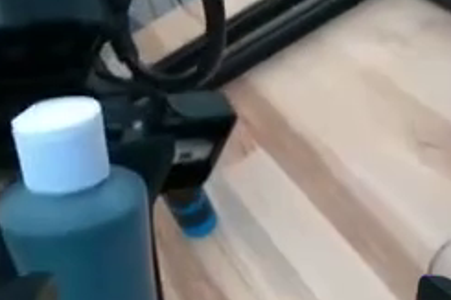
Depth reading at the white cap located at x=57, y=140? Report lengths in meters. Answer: approximately 0.171 m
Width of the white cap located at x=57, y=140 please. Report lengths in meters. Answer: approximately 0.027 m
